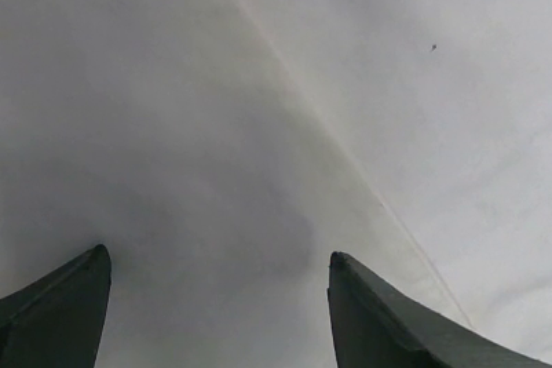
[INFO] the cloth at (x=226, y=73) z-depth: 6 inches
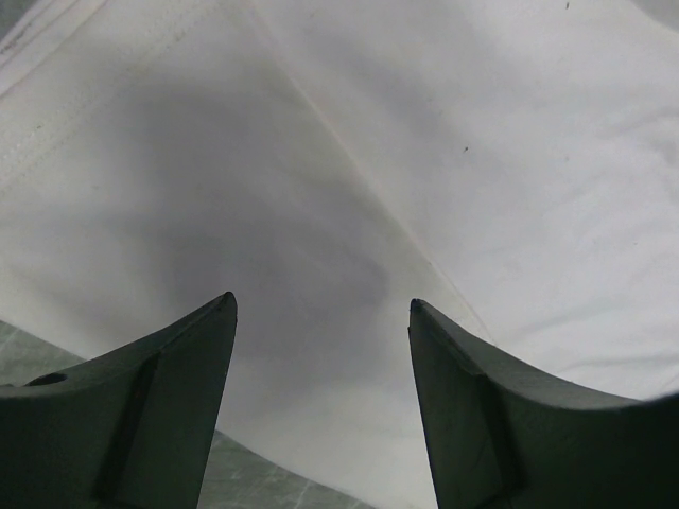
[INFO] the cloth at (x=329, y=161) z-depth: 6 inches
